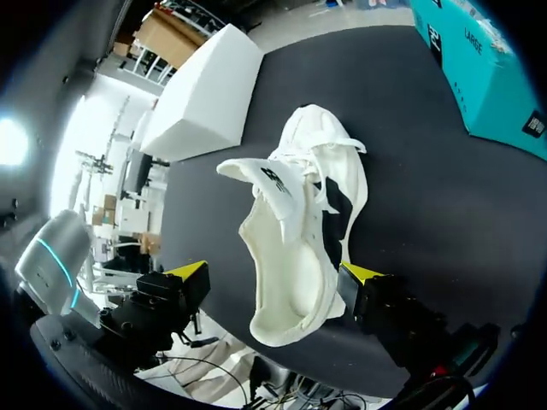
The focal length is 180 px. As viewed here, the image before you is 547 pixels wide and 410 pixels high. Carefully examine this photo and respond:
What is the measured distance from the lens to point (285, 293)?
0.175 meters

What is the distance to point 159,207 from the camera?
2.677m

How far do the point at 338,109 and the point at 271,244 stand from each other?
8.76 inches

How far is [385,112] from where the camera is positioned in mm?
199

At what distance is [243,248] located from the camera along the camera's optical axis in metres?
0.315

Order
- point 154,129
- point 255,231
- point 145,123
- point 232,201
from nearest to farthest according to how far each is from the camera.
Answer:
point 255,231, point 232,201, point 154,129, point 145,123

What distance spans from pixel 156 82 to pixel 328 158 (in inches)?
203.40

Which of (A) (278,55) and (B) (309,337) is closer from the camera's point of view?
(B) (309,337)

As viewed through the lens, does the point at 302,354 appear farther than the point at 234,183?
No

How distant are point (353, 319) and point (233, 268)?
9.02 inches

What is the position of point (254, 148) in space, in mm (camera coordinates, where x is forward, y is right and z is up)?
(336, -39, 103)

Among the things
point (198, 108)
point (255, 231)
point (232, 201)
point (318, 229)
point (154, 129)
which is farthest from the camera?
point (154, 129)

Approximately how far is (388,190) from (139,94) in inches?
201.35

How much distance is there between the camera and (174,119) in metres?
0.267

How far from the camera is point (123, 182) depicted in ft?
6.273

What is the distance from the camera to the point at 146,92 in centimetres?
301.0

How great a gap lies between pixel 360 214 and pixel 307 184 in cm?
9.9

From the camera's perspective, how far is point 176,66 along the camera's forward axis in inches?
87.75

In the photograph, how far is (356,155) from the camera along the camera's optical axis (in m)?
0.196

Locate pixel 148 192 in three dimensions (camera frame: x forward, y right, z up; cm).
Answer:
(282.0, -238.9, 17.0)

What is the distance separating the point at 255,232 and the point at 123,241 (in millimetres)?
4313

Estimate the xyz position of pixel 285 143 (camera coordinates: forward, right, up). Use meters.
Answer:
(0.207, 0.013, 0.069)
